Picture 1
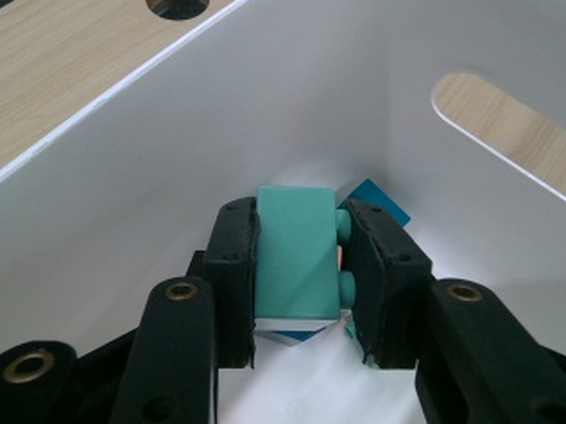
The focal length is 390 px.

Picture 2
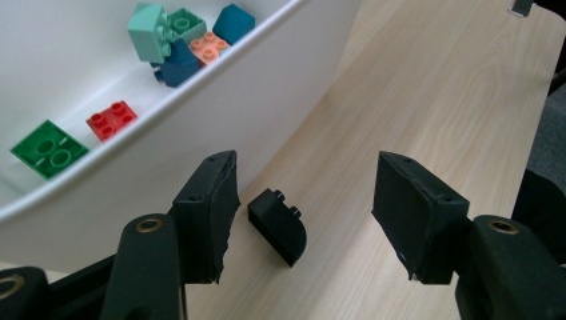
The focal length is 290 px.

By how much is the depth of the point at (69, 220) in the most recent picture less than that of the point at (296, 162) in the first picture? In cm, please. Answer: 12.4
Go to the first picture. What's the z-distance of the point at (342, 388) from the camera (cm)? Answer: 19.9
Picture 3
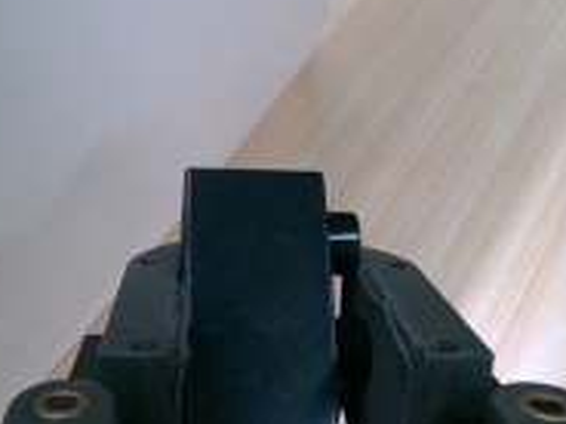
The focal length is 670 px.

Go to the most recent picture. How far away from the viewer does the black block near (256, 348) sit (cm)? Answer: 8.9
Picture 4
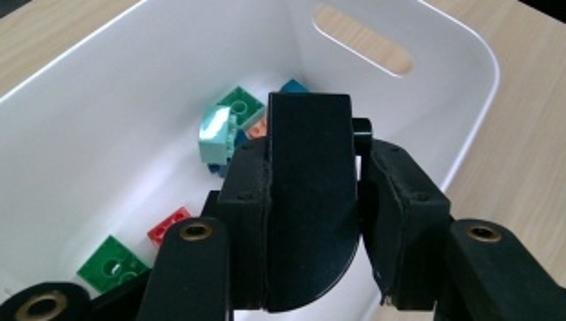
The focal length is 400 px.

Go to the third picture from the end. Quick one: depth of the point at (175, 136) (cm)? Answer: 9.5
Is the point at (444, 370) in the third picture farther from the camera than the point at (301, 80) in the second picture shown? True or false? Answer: False.
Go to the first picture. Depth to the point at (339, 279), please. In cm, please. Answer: 9.1
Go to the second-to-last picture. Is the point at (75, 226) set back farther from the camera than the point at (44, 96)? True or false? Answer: True.
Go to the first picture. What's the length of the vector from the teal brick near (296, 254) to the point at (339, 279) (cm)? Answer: 1.2
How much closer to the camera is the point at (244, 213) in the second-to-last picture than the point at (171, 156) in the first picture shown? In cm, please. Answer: 2.4
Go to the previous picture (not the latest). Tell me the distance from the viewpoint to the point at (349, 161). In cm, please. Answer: 24.6
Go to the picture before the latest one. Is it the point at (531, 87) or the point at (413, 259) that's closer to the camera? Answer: point at (413, 259)
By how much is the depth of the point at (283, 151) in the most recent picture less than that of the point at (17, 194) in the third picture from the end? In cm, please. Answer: 9.8
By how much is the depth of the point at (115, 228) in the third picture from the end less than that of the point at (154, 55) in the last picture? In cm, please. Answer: 15.2
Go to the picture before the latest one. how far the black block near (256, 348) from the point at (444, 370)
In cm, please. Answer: 2.6
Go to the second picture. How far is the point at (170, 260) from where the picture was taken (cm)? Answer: 6.1
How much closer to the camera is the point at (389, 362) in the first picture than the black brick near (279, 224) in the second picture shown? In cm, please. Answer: 10.9
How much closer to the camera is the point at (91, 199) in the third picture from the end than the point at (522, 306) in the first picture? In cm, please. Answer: 12.9
